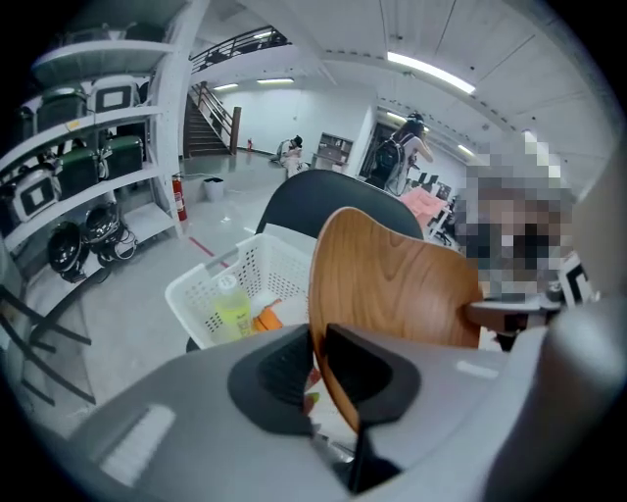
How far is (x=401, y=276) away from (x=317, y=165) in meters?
4.183

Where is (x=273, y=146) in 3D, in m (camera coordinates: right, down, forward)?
(-1.344, -3.150, 3.815)

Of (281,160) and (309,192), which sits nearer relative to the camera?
(309,192)

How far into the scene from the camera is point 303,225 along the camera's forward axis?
39.0 centimetres

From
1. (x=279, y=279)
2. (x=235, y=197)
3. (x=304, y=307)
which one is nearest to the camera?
(x=304, y=307)

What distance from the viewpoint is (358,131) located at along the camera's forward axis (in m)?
2.991

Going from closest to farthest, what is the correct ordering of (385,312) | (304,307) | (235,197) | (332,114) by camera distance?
(385,312), (304,307), (235,197), (332,114)

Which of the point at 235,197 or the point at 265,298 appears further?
the point at 235,197

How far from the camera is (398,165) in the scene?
4.078ft

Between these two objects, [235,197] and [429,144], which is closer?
[235,197]

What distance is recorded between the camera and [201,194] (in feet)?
4.898

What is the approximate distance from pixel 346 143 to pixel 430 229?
10.169 feet

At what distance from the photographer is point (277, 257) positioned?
364 millimetres

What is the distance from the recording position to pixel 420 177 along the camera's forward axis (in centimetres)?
358.3

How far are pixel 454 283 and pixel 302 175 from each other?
39.8 centimetres

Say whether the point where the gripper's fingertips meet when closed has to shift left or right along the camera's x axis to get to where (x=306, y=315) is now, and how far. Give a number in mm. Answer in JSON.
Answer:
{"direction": "left", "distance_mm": 37}

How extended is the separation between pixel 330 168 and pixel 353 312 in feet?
13.476

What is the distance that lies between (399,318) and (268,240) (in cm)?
31.1

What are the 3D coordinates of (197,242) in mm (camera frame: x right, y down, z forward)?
(-1010, -68, 1031)

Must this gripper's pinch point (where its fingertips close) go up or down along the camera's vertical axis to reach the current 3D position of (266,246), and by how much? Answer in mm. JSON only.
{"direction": "up", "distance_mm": 64}

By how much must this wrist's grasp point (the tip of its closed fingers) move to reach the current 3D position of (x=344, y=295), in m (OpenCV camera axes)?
(0.019, -0.006, 0.040)

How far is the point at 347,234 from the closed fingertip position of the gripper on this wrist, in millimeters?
81

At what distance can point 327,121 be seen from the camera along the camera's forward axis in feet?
10.028

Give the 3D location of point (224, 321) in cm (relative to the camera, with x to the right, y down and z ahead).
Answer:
(-17.0, 12.8, 22.8)

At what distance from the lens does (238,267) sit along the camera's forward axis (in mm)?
307

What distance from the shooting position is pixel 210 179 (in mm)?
1509

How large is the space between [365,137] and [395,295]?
5103mm
